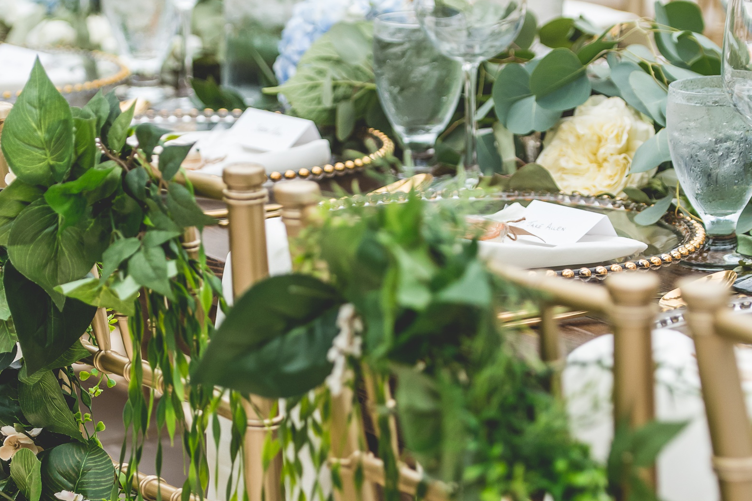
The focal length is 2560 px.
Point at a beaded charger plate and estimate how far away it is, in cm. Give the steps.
Pixel: (620, 214)
Edge pixels: (425, 193), (702, 247)
Apparent size = sqrt((702 - 425)^2 + (247 - 193)^2) = 282 px
Real size: about 23.9 cm
Distance = focal length * real size / apparent size = 2560 * 23.9 / 282 = 217.0 cm
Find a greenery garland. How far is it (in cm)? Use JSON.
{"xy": [58, 451], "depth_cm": 203.7}
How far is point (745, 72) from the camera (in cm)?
206.6
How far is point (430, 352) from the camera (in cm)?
168.4
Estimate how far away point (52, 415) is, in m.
2.04
